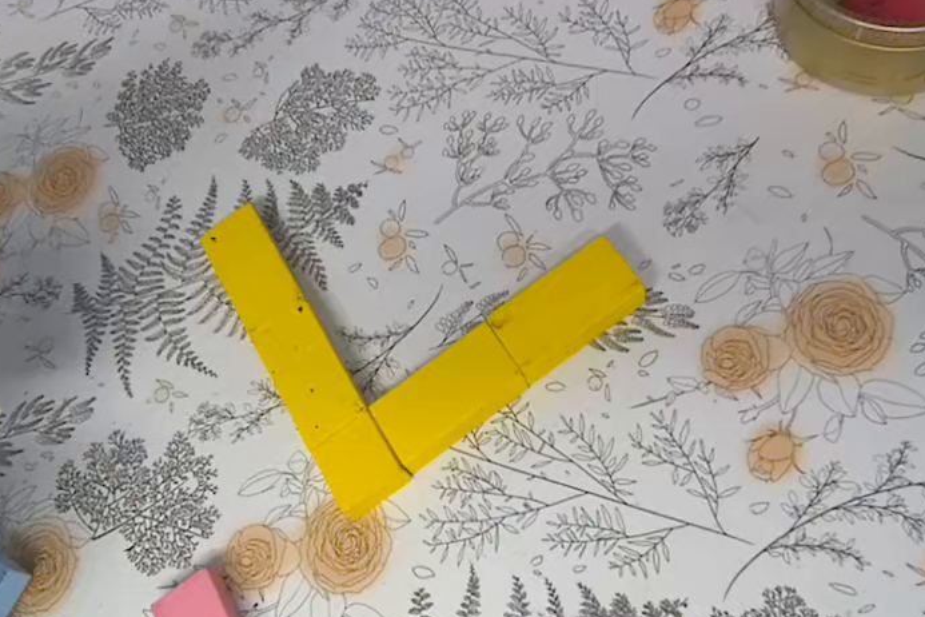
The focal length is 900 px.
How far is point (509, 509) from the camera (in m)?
0.37
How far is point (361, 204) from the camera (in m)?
0.43
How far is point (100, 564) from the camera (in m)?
0.41
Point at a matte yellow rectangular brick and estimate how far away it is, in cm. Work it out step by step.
Position in the image: (466, 385)
Opposite edges: (388, 442), (507, 354)
Size in pixels = √((507 − 388)² + (442 − 354)²) = 148 px
Real size ≈ 6.0 cm
Depth = focal length × real size / size in pixels = 900 × 6.0 / 148 = 36.5 cm
